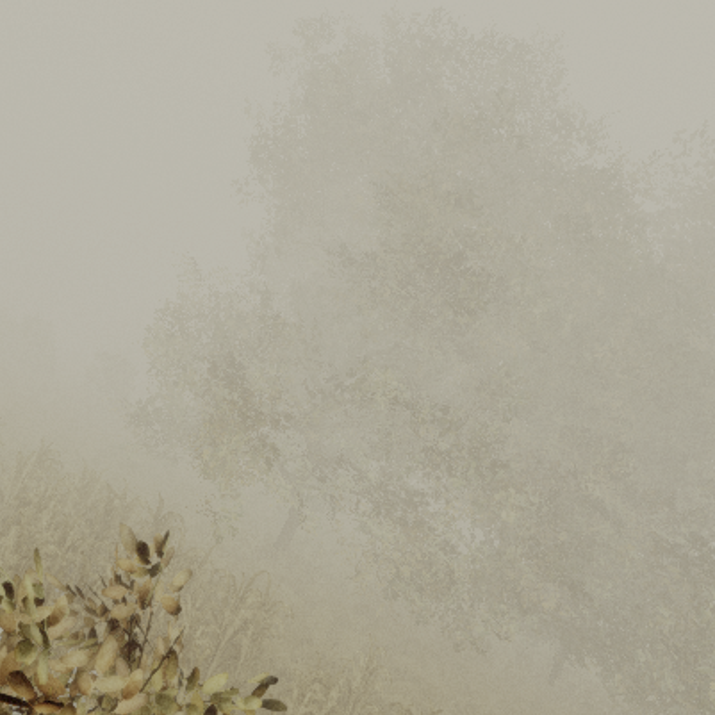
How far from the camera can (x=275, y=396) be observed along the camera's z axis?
13.8m

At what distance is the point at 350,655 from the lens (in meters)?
12.7

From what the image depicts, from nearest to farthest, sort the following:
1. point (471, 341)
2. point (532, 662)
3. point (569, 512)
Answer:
point (569, 512), point (471, 341), point (532, 662)

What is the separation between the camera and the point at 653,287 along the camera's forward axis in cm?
1668

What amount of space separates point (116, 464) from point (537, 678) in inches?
629

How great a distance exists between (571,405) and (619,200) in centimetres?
585

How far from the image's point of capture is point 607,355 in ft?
51.5

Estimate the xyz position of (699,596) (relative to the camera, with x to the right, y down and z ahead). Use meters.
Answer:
(7.70, 5.47, 14.65)

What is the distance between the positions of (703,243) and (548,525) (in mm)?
10690

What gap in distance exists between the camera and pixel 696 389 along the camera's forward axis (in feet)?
55.1

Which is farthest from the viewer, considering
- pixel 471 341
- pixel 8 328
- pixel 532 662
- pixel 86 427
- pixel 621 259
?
pixel 8 328

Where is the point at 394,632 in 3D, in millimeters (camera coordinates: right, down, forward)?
(881, 7410, 15993)

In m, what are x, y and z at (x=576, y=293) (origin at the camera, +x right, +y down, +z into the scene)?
(6.40, -1.96, 18.24)

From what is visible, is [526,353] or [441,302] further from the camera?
[526,353]

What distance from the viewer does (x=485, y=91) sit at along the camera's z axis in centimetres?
1910

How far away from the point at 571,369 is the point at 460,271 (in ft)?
19.6

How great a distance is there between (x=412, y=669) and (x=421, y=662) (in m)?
1.35

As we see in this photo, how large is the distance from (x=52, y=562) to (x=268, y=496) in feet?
59.5

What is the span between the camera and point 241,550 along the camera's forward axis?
17135mm

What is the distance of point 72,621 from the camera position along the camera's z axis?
8.51 ft

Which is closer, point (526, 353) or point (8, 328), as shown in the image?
point (526, 353)

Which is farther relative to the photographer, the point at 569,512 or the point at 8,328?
the point at 8,328
